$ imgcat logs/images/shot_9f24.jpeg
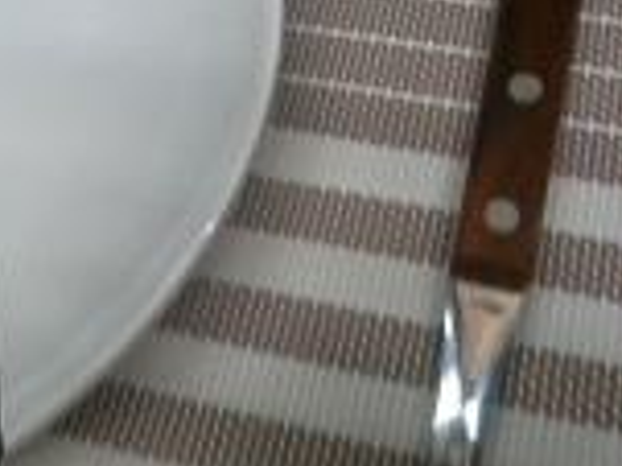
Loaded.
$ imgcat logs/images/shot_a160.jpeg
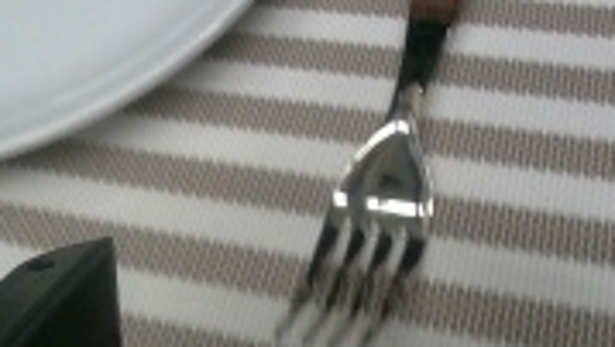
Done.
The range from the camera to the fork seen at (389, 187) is eighteen centimetres.
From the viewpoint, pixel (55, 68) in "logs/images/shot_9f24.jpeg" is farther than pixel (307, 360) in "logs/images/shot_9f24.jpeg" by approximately three centimetres.
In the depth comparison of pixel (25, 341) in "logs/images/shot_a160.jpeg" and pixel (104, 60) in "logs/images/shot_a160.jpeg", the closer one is pixel (25, 341) in "logs/images/shot_a160.jpeg".
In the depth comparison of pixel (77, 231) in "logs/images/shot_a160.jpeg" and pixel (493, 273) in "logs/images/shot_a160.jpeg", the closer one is pixel (493, 273) in "logs/images/shot_a160.jpeg".
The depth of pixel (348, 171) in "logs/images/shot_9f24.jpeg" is seventeen centimetres.
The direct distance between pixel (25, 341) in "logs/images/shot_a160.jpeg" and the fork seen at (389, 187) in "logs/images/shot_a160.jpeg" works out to twelve centimetres.
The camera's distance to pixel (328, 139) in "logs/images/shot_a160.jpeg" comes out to nineteen centimetres.
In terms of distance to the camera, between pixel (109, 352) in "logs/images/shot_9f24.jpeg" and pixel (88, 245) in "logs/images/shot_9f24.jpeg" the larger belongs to pixel (88, 245) in "logs/images/shot_9f24.jpeg".
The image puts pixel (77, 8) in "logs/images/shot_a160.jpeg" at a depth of twenty-three centimetres.
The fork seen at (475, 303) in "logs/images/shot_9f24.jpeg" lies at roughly fifteen centimetres from the camera.
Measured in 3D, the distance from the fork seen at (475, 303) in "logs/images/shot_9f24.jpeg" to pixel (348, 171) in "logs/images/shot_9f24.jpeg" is four centimetres.
